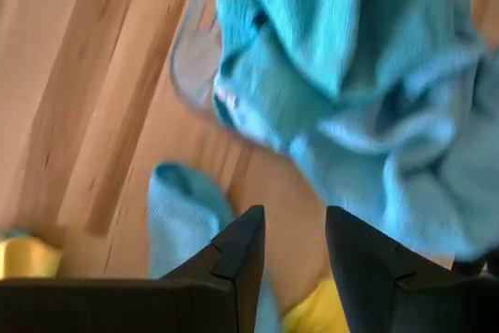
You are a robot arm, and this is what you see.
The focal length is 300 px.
Using clock directions with 12 straight ahead, is the yellow towel at pixel [18, 257] nearer 9 o'clock or 3 o'clock for someone behind the camera facing the same way? Answer: 9 o'clock.
After spinning the image a full circle, would the yellow towel at pixel [18, 257] lie left or right of centre? Answer: Left.
